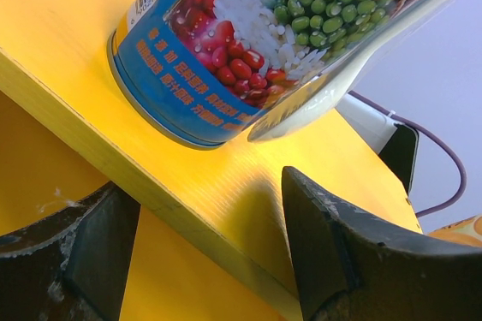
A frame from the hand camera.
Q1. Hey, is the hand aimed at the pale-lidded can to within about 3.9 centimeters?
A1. no

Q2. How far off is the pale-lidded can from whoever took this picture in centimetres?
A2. Close to 9.6 centimeters.

